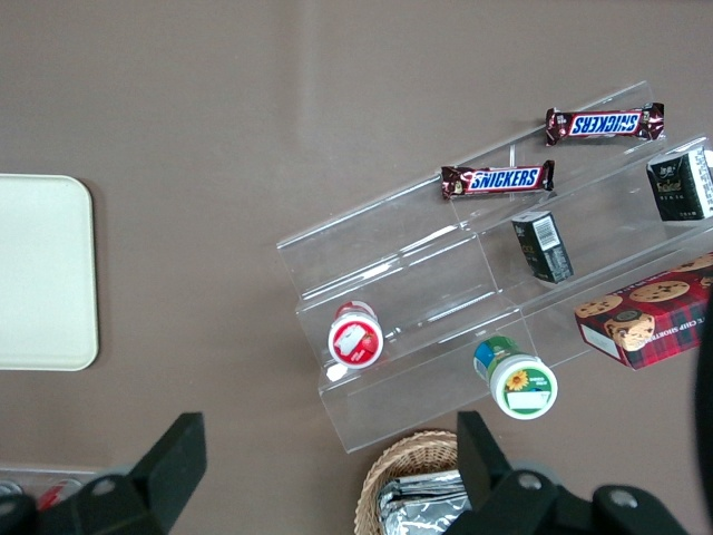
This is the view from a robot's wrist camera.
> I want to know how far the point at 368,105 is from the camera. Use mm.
I'd say 567 millimeters.
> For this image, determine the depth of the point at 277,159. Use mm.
I'd say 570 millimeters.
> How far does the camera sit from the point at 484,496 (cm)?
11.2 centimeters.
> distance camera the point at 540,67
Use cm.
Somewhere near 56.8 centimeters.
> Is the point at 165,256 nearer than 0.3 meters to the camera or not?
No.
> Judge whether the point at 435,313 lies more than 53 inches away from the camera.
No.
